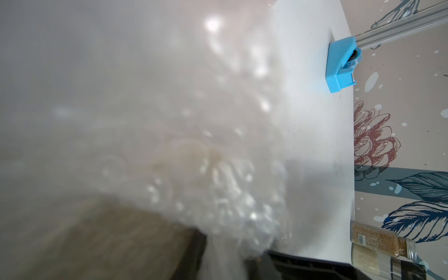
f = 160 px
Prompt: What's the along-axis gap between the gripper tips and the blue tape dispenser seen at 344,51?
Response: About 27.8 cm

Prompt: In the wrist view, how should the gripper be shifted to sit in line with the blue tape dispenser seen at 344,51?
Response: Right: 23.5 cm, up: 9.0 cm

